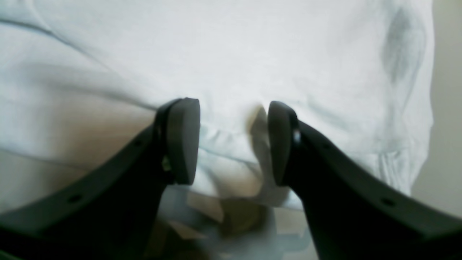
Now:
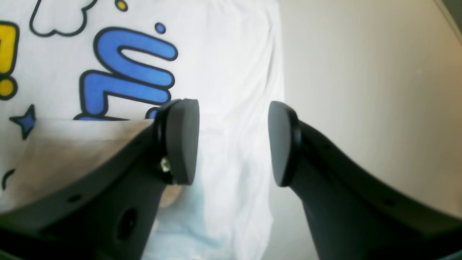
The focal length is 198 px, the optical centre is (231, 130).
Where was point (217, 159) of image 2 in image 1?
[354, 111]
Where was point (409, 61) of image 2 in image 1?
out of view
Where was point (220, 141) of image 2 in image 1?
[362, 81]
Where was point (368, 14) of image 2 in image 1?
out of view
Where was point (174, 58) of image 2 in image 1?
out of view
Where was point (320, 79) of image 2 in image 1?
out of view
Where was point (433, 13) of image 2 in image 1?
out of view
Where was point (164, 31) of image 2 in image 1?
out of view
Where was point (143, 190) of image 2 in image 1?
on the gripper
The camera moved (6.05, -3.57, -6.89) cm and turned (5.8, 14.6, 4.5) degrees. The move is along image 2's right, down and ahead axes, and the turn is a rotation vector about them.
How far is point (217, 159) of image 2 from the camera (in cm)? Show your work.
Same point in image 1: (354, 111)
Lens distortion: small
Corrected for the turn = (354, 111) rotated by (-5.8, -14.6, -4.5) degrees = (291, 126)
Parallax in x = 291 − 217 = 74 px
Pixels from centre = 291 − 231 = 60 px
Depth = (focal length × move right − pixels from centre × move ahead) ÷ parallax = (198 × 6.05 − 60 × (-6.89)) ÷ 74 = (1197.9 − (-413.4)) ÷ 74 = 1611.3 ÷ 74 = 21.8 cm
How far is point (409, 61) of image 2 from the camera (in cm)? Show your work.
Same point in image 1: out of view, so can't triangulate
Estimated depth ≈ 41.5 cm
